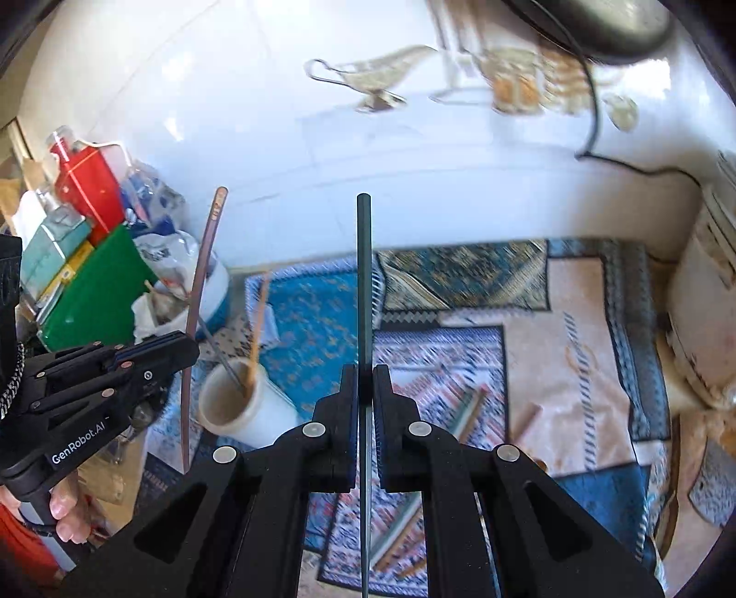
range to the patterned blue cloth at 313,322 (millimetres) = 423
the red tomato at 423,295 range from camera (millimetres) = red tomato not visible
the white wall at 322,161 camera range (millimetres) = 312
the spot at 145,142 distance from viewpoint (millimetres) = 304
